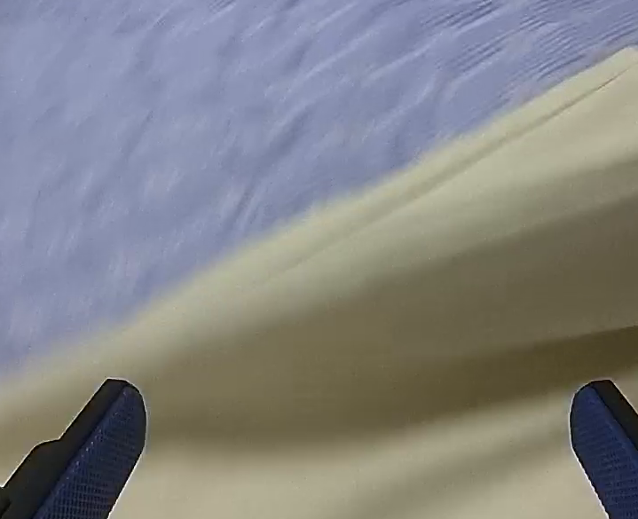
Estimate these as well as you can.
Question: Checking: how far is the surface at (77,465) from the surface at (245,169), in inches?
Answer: ~12.3 inches

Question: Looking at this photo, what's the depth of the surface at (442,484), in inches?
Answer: The surface at (442,484) sits about 9.0 inches away.

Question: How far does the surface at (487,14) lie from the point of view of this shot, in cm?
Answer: It's roughly 44.3 centimeters from the lens.

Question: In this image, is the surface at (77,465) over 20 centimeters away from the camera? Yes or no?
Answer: No.

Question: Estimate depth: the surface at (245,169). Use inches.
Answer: Around 14.9 inches.

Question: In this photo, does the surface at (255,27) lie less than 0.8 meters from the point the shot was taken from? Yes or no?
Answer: Yes.

